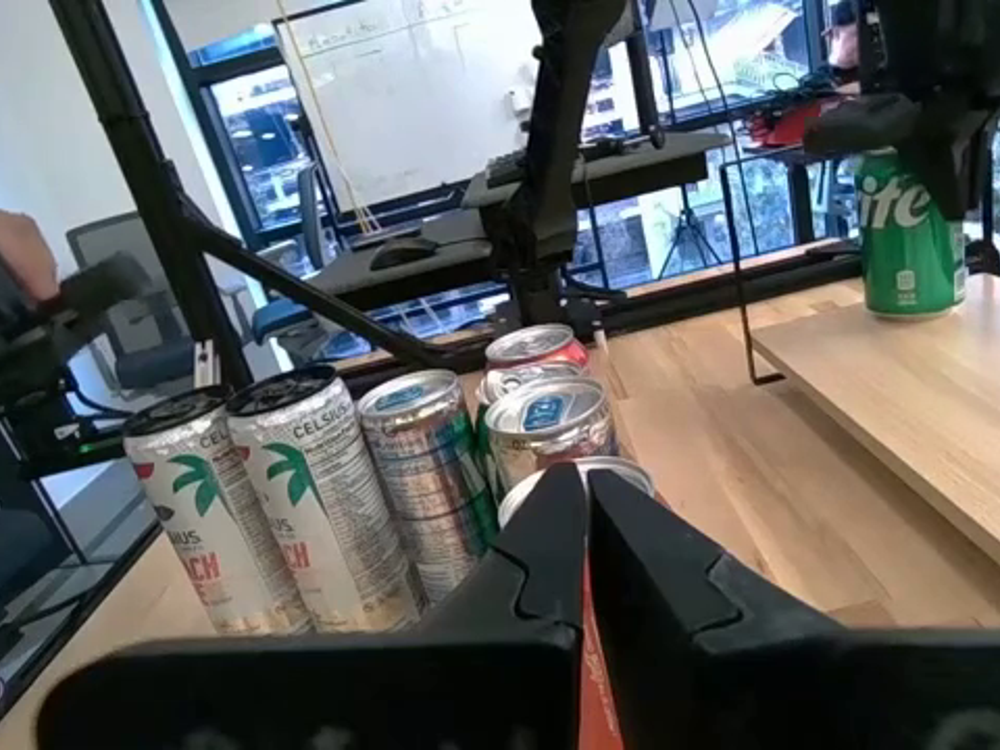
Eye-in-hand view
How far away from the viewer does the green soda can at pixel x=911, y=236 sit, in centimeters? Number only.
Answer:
46.3
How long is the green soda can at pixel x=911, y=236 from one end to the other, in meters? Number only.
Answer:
0.104
